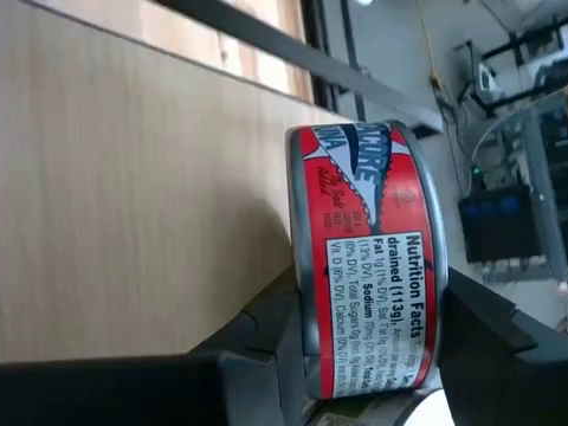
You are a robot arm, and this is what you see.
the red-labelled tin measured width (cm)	3
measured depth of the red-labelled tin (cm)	8
